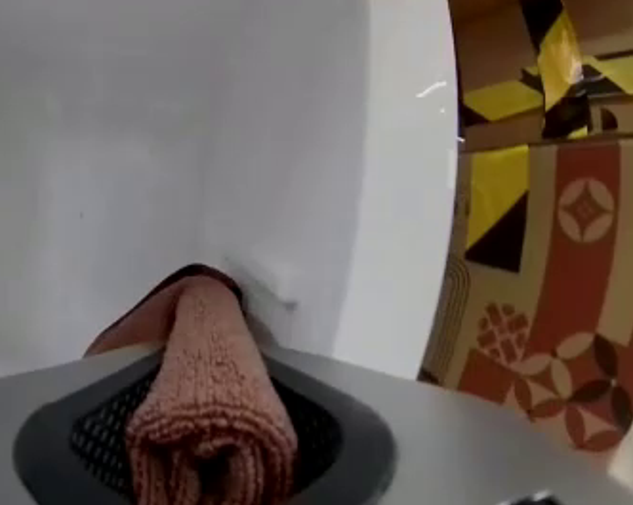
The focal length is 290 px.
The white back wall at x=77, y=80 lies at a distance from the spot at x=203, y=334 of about 21 centimeters.
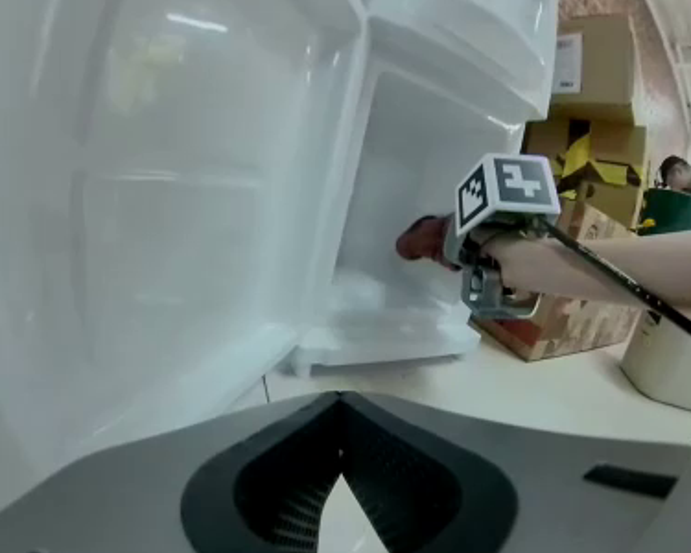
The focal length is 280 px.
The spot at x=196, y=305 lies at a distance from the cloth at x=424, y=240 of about 33 centimeters.
